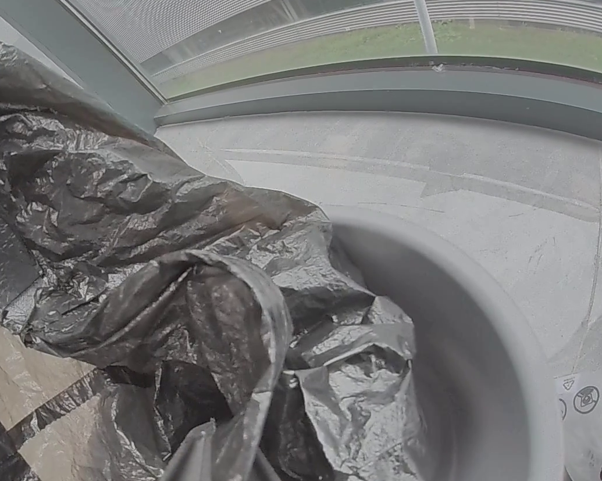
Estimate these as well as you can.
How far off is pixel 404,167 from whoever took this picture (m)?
That's 0.443 metres.
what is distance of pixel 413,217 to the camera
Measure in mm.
It's roughly 397 millimetres from the lens.
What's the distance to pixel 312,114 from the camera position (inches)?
23.6 inches or so.
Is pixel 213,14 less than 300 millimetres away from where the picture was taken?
no
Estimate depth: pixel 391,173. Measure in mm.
Close to 448 millimetres.
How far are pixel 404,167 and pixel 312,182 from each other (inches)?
Looks like 5.7 inches.
